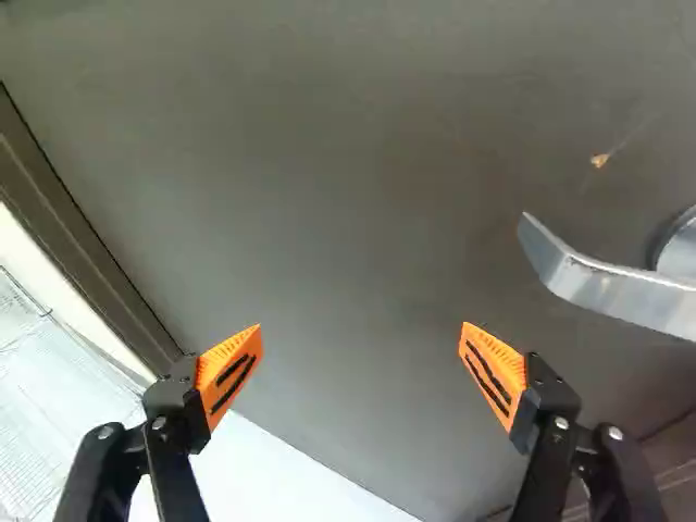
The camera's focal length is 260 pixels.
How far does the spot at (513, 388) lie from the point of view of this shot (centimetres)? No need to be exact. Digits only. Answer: 12
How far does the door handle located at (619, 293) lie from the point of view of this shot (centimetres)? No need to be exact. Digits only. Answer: 11
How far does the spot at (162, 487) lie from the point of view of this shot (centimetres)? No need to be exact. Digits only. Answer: 8
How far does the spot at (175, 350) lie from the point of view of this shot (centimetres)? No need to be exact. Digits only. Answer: 77
